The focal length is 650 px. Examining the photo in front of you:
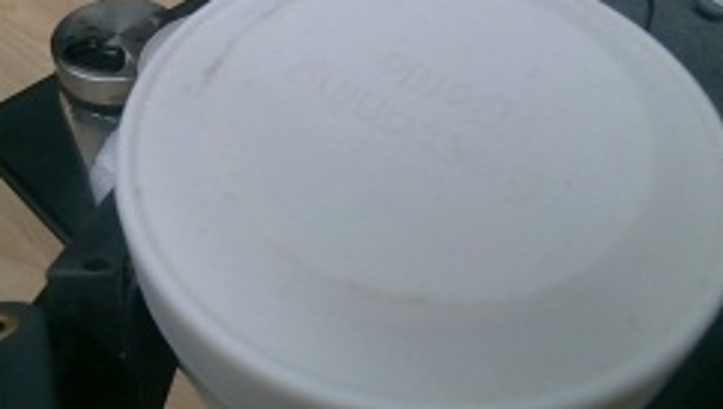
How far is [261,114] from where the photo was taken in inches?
2.92

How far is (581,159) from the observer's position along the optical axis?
73 millimetres

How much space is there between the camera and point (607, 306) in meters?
0.06

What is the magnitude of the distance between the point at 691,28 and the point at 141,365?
1.88m

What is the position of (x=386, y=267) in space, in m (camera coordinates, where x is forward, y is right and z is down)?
(0.064, 0.002, 0.006)

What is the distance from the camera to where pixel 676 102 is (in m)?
0.08

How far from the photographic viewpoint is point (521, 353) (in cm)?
6.0

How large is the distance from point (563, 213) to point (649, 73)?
26 mm

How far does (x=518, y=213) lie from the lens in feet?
0.23

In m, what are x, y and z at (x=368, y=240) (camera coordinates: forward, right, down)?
(0.066, 0.001, 0.003)

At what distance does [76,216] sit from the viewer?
1.078ft

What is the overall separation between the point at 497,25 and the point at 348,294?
4.3 cm

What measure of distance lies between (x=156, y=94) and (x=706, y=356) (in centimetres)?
7.5

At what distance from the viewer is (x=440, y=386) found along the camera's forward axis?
0.06 metres

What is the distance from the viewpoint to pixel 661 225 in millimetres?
69

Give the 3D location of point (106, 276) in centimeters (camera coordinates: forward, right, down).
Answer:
(7.8, -3.1, 0.9)

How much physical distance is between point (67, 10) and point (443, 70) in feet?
1.43

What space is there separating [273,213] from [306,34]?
0.03 metres
